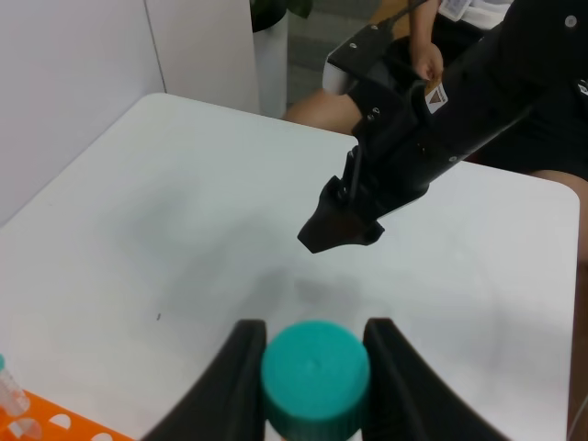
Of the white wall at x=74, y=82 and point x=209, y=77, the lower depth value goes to the white wall at x=74, y=82.
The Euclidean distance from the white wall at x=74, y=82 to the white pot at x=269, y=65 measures 702 millimetres.
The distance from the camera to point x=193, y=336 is 500 millimetres.
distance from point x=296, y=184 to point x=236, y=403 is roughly 569 millimetres
